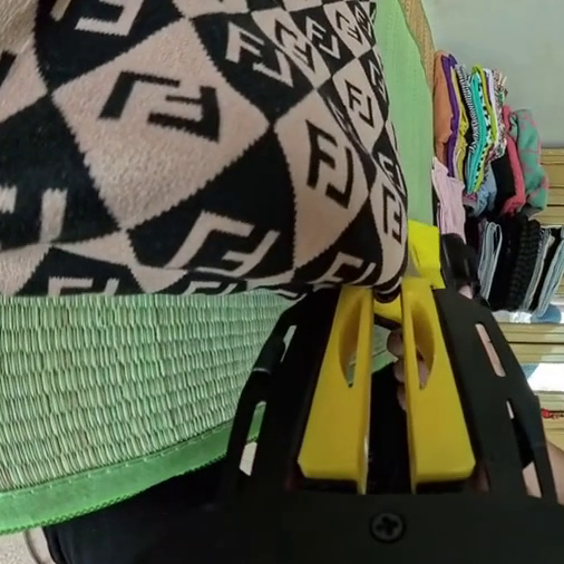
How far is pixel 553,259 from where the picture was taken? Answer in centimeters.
84.2 cm
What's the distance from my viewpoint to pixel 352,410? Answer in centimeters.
7.3 cm
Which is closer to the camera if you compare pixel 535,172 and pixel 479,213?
Pixel 535,172
